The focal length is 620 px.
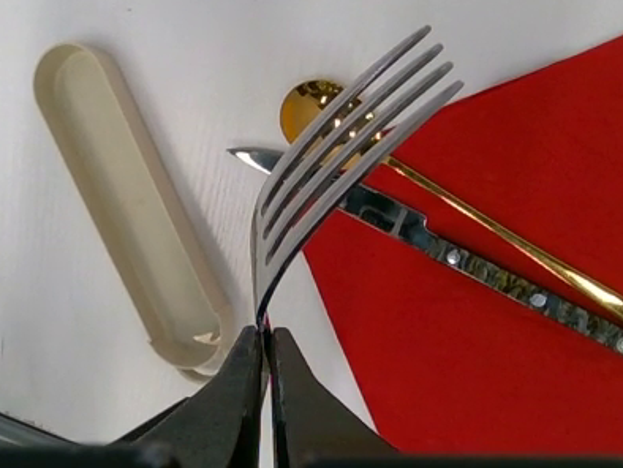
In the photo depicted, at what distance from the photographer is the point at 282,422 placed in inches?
3.54

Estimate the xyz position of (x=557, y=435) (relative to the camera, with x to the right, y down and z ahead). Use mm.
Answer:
(127, 105, 322)

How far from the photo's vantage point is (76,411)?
395 mm

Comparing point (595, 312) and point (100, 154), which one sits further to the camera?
point (100, 154)

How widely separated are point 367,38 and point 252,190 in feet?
0.321

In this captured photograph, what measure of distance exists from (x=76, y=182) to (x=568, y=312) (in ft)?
0.884

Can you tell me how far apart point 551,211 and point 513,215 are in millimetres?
17

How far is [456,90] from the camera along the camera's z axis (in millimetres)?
302

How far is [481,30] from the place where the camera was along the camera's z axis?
301 millimetres

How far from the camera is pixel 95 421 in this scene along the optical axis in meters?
0.393

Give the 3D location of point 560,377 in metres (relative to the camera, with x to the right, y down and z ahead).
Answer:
(0.126, 0.073, 0.316)

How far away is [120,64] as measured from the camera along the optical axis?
34.5 cm

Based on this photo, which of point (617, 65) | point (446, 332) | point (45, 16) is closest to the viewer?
point (617, 65)

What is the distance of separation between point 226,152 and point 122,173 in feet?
0.211

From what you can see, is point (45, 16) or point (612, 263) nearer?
point (612, 263)

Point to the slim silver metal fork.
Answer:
(343,127)

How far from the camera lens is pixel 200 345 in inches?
14.14

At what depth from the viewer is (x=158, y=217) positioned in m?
0.353
